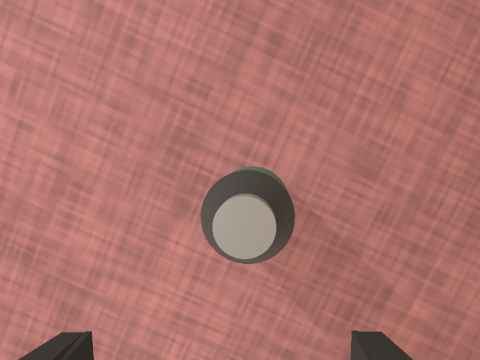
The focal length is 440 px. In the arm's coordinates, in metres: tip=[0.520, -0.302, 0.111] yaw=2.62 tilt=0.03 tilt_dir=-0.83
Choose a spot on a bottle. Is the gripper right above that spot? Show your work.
Bottle: pixel (248, 215)
Where the gripper would land: (244, 259)
Error right in the image ≈ 0.004 m
Error up in the image ≈ 0.027 m
Image right, in the arm's axes = (cos(yaw), sin(yaw)) = (cos(2.62), sin(2.62)) = (-0.867, 0.498)
Image up, in the arm's axes = (-sin(yaw), cos(yaw)) = (-0.498, -0.867)
Move = error right × image right + error up × image up = 0.004 × (-0.867, 0.498) + 0.027 × (-0.498, -0.867) = (-0.017, -0.021) m
Goal = tip + move = (0.520, -0.302) + (-0.017, -0.021) = (0.503, -0.323) m
Distance to move = √((-0.017)² + (-0.021)²) = 0.027 m
Lined up (within 0.02 m)? 0.027 ≥ 0.02, so no
